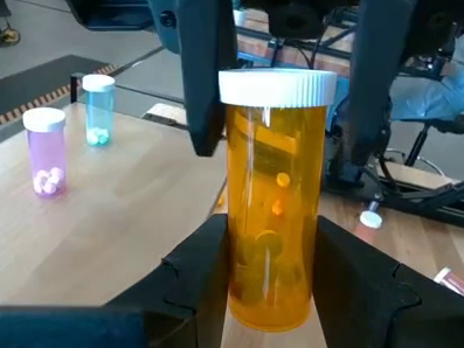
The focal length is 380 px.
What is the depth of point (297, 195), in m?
0.09
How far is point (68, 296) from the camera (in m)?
0.21
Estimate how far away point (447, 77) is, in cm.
166.3
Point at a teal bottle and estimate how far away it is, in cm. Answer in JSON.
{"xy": [98, 109], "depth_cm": 33.8}
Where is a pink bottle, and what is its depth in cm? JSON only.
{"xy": [44, 150], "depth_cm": 26.3}
